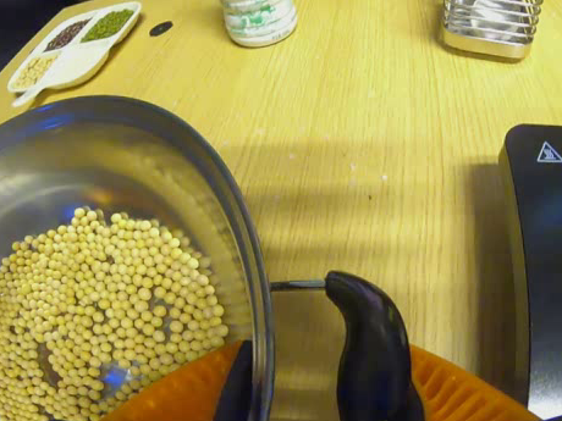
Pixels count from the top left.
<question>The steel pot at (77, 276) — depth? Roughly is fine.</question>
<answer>The steel pot at (77, 276) sits about 9 in away.</answer>
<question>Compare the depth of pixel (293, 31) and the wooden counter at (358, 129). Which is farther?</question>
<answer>It's pixel (293, 31).</answer>
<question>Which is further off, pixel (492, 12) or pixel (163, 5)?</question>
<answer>Pixel (163, 5) is the farther one.</answer>
